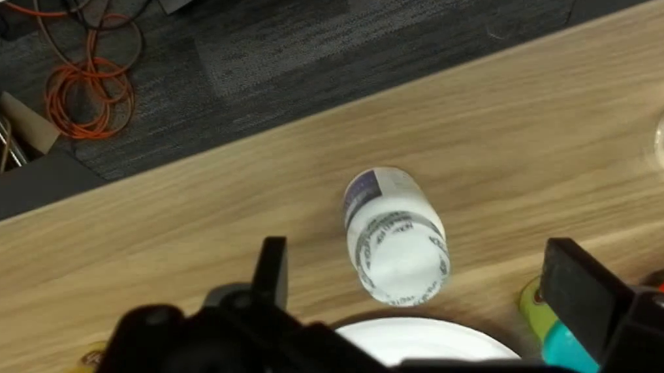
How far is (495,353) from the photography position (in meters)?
0.292

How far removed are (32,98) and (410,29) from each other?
3.454ft

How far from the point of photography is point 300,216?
285 mm

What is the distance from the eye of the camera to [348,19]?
1271 mm

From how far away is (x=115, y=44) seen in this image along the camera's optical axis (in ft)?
4.213

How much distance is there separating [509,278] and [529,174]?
0.220 ft

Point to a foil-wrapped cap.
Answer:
[396,238]

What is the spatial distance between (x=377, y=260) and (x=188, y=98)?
4.049 ft

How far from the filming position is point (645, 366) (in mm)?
86

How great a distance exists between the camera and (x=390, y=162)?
0.277 meters

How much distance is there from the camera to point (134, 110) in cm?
133.8

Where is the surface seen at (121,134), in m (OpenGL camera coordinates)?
(-0.598, 0.150, -1.357)

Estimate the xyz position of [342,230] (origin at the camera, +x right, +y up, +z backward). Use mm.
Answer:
(6, -27, -288)

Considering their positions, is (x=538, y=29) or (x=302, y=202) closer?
(x=302, y=202)

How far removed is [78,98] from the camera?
4.331 feet

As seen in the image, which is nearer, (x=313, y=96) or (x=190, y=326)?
(x=190, y=326)

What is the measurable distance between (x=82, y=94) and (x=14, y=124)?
0.214m
